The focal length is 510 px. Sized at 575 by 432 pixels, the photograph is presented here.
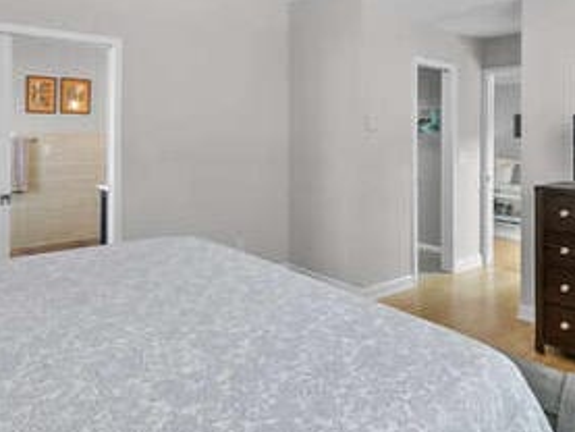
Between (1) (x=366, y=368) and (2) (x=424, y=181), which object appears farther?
(2) (x=424, y=181)

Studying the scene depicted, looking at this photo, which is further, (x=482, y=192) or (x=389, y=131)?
(x=482, y=192)

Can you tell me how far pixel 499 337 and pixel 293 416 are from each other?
9.02ft

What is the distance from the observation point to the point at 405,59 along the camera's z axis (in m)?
4.03

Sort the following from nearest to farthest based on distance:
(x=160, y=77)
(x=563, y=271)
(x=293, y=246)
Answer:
(x=563, y=271) < (x=160, y=77) < (x=293, y=246)

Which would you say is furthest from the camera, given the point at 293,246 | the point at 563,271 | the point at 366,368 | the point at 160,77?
the point at 293,246

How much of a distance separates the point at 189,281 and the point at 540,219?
2.15 m

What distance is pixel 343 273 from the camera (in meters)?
4.05

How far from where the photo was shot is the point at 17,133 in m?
4.82

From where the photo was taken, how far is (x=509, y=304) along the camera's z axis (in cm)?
403

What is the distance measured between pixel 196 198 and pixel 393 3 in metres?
2.16

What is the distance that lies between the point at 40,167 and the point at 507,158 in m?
5.32

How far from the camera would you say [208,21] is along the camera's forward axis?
12.4ft

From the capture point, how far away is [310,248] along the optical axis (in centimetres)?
431

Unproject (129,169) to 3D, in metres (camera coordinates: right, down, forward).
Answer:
(-1.12, -0.36, 3.60)

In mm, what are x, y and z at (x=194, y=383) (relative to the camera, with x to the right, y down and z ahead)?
(-207, 349, 1202)

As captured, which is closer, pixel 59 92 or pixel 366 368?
pixel 366 368

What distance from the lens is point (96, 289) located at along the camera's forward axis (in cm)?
180

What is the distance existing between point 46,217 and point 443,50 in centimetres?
408

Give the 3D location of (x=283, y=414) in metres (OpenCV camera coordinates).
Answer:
(-0.01, 0.37, 1.08)

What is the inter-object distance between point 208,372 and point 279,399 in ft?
0.65

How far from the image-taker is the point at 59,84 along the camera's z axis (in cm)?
490

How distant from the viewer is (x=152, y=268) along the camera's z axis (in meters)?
2.04
